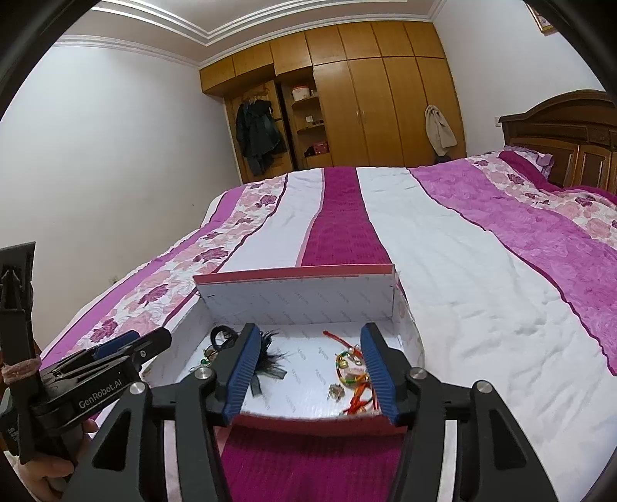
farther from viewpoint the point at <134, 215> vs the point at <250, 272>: point at <134, 215>
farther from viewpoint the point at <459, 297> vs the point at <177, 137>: point at <177, 137>
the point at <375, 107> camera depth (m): 2.0
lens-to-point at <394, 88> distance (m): 1.9
